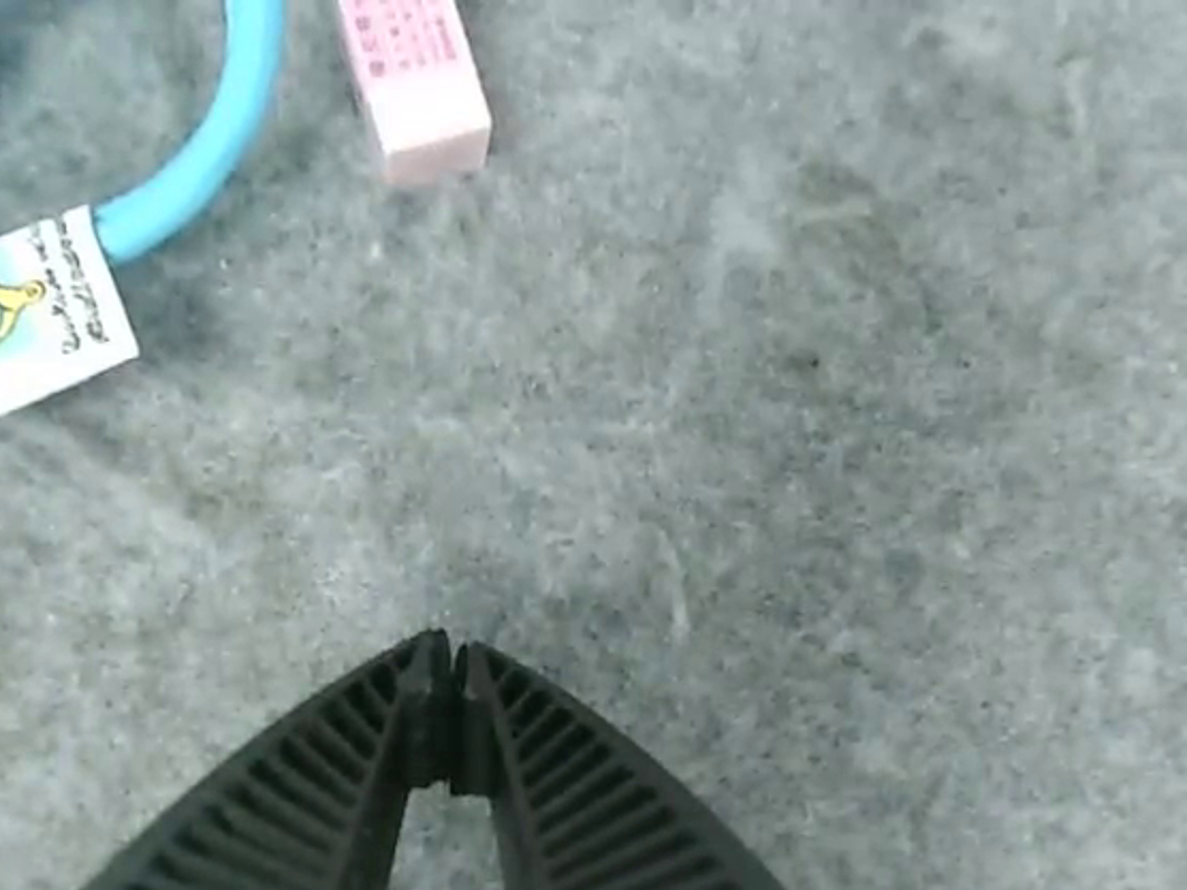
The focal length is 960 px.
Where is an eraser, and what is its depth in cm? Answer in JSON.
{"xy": [413, 84], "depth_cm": 13.2}
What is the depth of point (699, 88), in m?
0.148
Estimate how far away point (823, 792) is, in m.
0.139
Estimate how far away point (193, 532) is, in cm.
13.5
